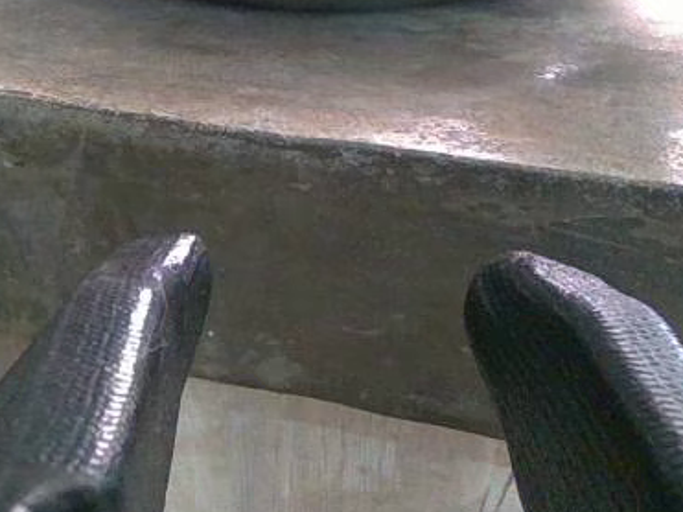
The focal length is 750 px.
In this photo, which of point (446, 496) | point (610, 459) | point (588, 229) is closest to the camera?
point (610, 459)

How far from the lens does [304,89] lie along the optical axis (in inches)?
7.09

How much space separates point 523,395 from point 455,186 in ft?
0.237

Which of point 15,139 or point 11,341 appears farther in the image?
point 11,341

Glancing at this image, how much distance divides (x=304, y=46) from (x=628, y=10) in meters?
0.118

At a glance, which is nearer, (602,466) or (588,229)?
(602,466)

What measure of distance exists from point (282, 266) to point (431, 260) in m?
0.035

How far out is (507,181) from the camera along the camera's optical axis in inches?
5.99

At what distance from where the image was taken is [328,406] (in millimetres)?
208

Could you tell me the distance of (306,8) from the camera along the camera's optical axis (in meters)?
0.234

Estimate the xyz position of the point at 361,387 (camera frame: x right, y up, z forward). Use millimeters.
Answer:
(5, -33, 191)

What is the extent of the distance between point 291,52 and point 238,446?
0.133 metres

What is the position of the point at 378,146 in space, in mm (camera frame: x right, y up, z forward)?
(7, 23, 156)

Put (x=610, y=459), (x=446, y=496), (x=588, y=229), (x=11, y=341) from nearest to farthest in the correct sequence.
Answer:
(x=610, y=459), (x=588, y=229), (x=11, y=341), (x=446, y=496)

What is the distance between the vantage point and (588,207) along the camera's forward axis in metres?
0.151

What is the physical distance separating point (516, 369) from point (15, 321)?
0.160m

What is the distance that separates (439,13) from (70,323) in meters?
0.195

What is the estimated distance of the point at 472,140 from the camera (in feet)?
0.521

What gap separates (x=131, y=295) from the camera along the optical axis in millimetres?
77

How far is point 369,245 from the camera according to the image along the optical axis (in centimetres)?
16.7

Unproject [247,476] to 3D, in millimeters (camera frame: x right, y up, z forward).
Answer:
(-33, -76, 266)

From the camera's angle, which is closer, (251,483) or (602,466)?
(602,466)

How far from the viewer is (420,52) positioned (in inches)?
8.13
